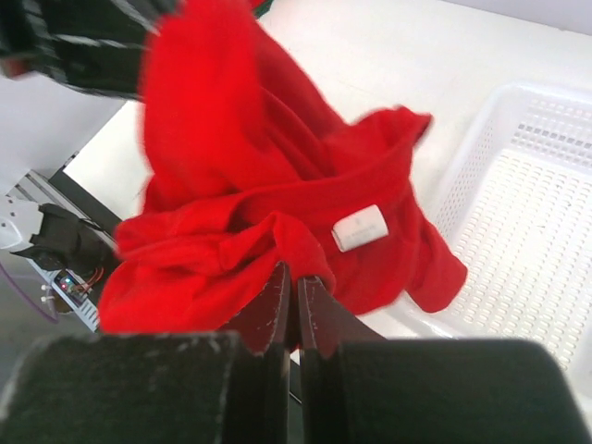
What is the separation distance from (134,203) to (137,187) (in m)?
0.036

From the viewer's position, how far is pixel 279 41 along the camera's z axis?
0.759 meters

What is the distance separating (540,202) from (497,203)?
0.057 m

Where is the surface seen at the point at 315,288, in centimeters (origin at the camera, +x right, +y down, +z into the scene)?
(0.6, 1.9, 10.9)

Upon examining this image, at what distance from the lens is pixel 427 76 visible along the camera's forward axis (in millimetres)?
635

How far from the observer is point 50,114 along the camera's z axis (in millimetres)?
755

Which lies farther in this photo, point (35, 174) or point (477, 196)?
point (35, 174)

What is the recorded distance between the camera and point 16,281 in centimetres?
67.1

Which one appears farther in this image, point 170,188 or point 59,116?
point 59,116

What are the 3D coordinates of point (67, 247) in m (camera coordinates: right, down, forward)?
(-0.349, 0.031, 0.544)

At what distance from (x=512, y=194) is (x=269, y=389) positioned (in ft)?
1.865

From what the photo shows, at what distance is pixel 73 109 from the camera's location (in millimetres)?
788

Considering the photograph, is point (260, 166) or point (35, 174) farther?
point (35, 174)

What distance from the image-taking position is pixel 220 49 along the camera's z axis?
5.45 inches

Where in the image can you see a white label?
(360, 228)

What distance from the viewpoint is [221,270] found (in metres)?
0.158

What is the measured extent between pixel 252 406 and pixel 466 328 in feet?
1.592

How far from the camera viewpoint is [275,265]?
0.495 feet
